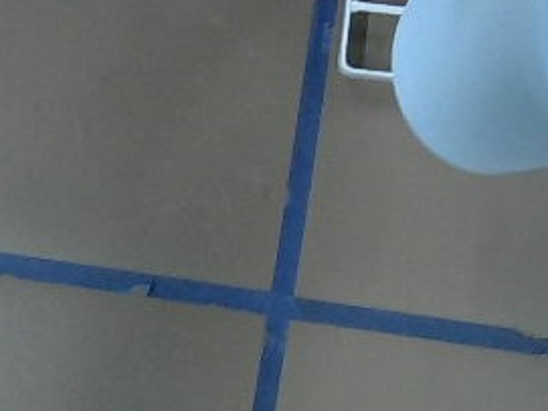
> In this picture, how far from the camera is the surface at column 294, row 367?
Approximately 40.2 centimeters.
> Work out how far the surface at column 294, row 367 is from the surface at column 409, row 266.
Approximately 6.6 centimeters.
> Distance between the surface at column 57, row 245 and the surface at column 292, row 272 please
Approximately 10.0 centimeters.
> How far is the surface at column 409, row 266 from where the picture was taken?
Approximately 40.1 centimeters.
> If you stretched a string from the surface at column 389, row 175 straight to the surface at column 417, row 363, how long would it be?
Approximately 8.2 centimeters.
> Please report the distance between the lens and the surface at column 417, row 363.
Approximately 40.3 centimeters.
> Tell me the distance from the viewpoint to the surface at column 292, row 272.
Approximately 40.0 centimeters.
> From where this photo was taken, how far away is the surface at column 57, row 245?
Approximately 39.7 centimeters.
